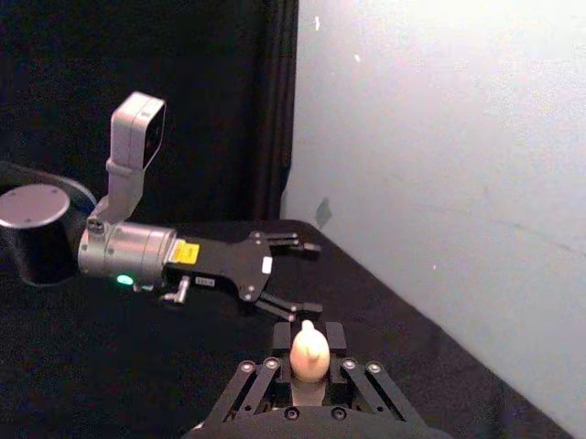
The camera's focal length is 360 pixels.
Prompt: I want to know how far the spot at pixel (385, 97) is from the camera.
Response: about 23.9 inches

Prompt: Report the depth value at the spot at pixel (213, 348).
Response: about 16.6 inches

Prompt: the depth at the spot at pixel (378, 71)?
Response: about 24.5 inches

Prompt: For this image, determine the depth of the spot at pixel (374, 91).
Response: about 25.0 inches

Prompt: How far is the spot at pixel (361, 203) from where the picture was taken?
Response: about 27.0 inches

Prompt: What depth does the camera see the spot at pixel (128, 157) at?
Response: about 9.9 inches

Prompt: Give me the range from the camera to the spot at pixel (129, 132).
Response: about 9.3 inches

Prompt: Estimate, in the real 3D scene, the distance from the spot at pixel (129, 132) to the spot at pixel (374, 91).
Response: about 19.7 inches

